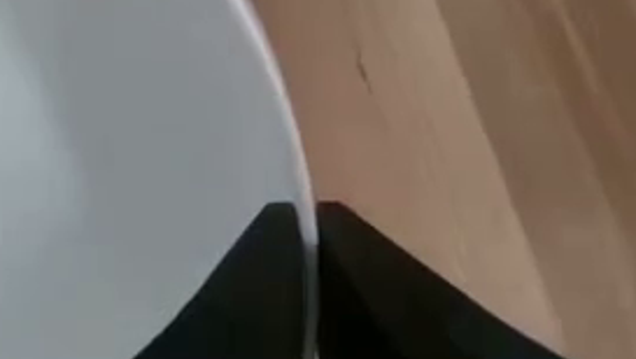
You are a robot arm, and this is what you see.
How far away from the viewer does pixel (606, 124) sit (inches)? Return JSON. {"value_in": 6.0}
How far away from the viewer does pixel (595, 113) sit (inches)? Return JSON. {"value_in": 6.0}
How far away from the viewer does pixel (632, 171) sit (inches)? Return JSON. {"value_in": 6.1}
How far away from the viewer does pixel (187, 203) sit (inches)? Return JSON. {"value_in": 4.3}
